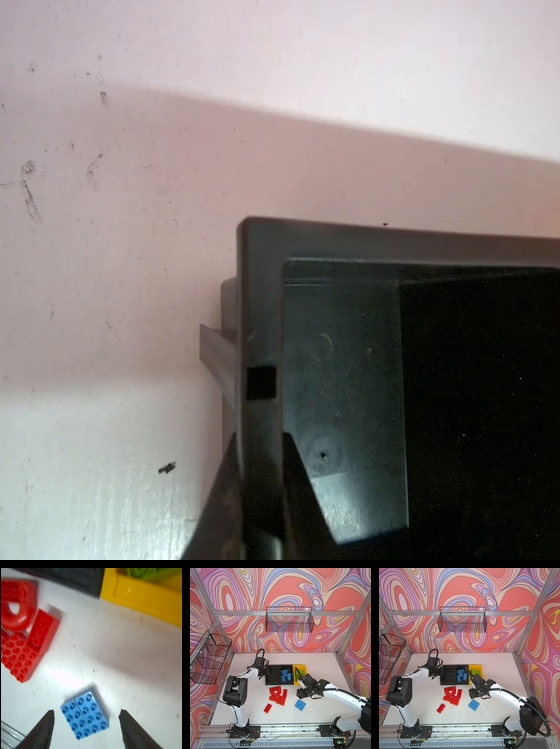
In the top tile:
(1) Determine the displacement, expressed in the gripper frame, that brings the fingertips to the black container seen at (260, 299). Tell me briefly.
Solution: 0.1 centimeters right, 5.0 centimeters up and 0.2 centimeters forward, gripper frame.
